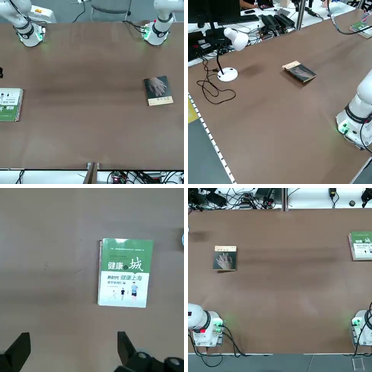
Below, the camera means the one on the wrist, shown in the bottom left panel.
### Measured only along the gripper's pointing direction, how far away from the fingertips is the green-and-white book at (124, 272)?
Around 37.6 cm.

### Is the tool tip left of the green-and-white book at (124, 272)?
Yes.

